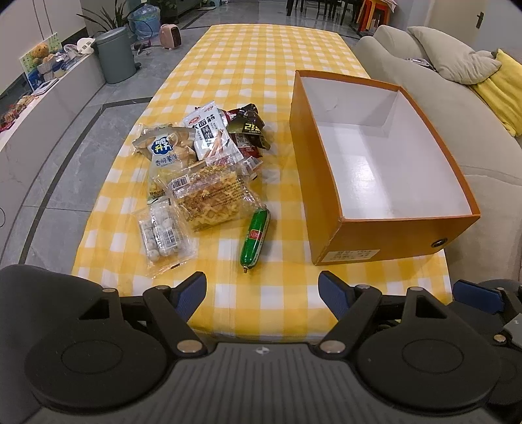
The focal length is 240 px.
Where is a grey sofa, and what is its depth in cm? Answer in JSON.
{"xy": [408, 52], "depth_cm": 79.0}
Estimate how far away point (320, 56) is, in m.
0.64
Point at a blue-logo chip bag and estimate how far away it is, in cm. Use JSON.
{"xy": [163, 150], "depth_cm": 31.7}
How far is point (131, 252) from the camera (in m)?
0.30
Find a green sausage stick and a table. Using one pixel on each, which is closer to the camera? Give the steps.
Green sausage stick: at (255, 240), depth ~ 30.1 cm
Table: at (261, 49), depth ~ 64.6 cm
Depths: 30.1 < 64.6
Closer: green sausage stick
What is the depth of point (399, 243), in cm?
26.0
